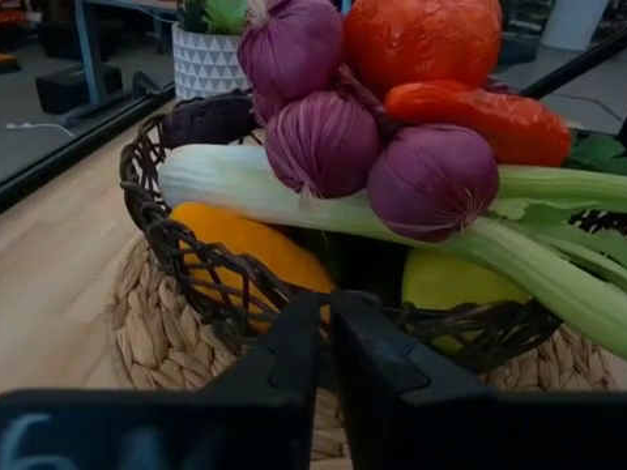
[request] Camera distance of pixel (148, 337)? Tell me briefly.
[reply] Estimated at 265 millimetres.
[request] Is pixel (110, 71) at less than 7000 millimetres from the camera? Write 1 for yes and 0 for no.
[reply] 1
[request] What distance is pixel (231, 175) from the camera at? Tell me briefly.
[reply] Roughly 246 millimetres.
